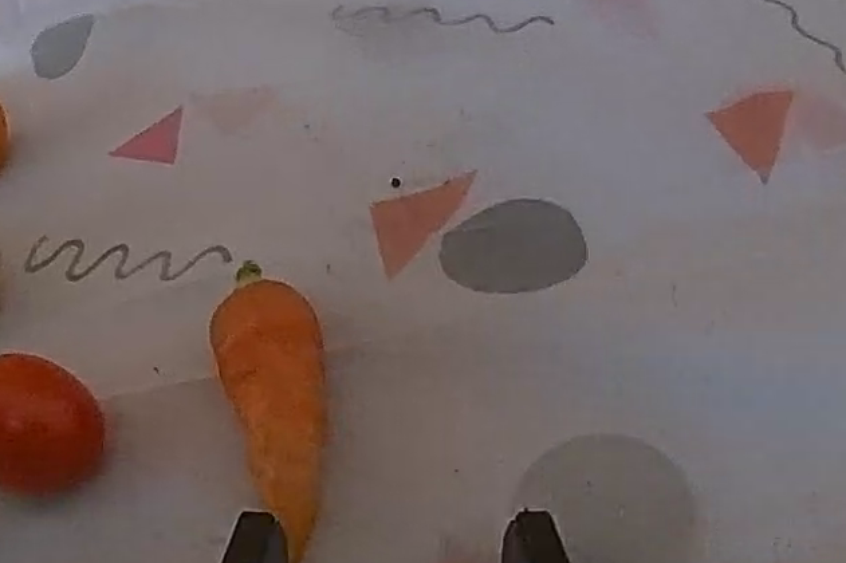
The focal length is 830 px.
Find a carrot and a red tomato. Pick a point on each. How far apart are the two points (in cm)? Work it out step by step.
Carrot: at (272, 405), depth ≈ 14.4 cm
Red tomato: at (28, 424), depth ≈ 14.4 cm
Gap in the image plane ≈ 4.8 cm
Depth gap = 14.4 - 14.4 = 0.0 cm
Straight-line distance = √(gap in the image plane² + depth gap²) = √(4.8² + 0.0²) = 4.8 cm
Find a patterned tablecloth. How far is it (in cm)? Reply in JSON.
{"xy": [679, 130], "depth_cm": 18.4}
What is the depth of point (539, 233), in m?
0.17
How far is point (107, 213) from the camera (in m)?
0.21
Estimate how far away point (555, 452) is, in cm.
13.9
